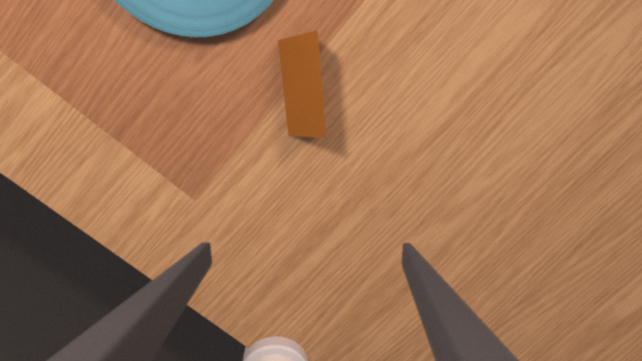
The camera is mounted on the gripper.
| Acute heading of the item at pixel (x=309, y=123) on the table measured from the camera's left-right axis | 85 deg |
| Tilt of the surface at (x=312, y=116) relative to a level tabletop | 52 deg |
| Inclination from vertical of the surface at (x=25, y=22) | 90 deg |
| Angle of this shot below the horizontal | 76 deg |
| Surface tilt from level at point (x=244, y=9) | 19 deg |
